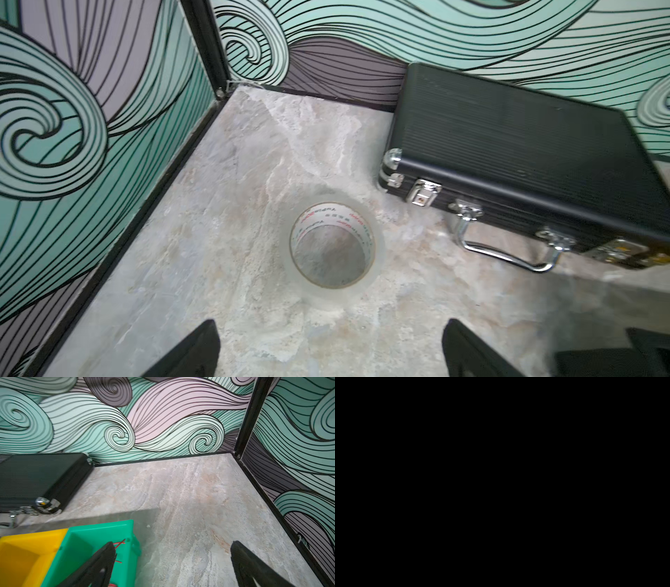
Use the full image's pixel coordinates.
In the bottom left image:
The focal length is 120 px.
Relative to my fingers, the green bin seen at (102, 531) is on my left.
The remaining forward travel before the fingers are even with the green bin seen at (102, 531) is 9.5 centimeters.
